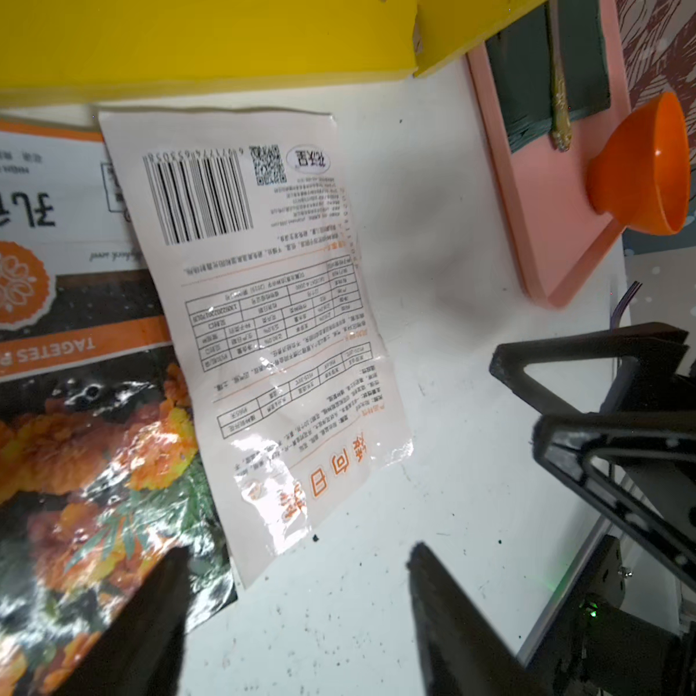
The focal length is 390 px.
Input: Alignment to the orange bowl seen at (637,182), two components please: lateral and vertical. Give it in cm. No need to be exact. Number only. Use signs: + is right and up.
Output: [28, 5]
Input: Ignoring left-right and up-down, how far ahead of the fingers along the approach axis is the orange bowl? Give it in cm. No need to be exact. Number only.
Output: 29
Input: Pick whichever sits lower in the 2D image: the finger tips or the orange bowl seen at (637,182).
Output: the finger tips
